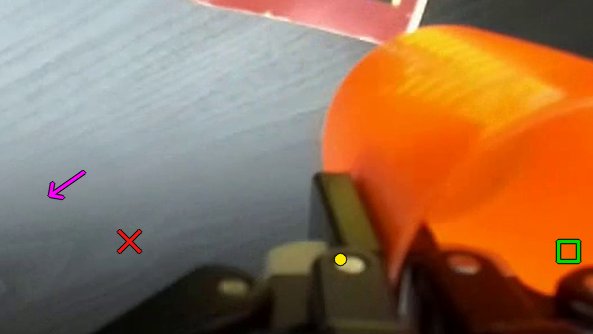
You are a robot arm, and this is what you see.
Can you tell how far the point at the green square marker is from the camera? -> 19.4cm
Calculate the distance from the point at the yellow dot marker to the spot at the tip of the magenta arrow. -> 26.0cm
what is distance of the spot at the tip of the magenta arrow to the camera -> 36.2cm
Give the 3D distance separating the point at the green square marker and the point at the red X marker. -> 23.5cm
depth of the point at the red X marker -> 38.4cm
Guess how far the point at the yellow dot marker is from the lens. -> 13.0cm
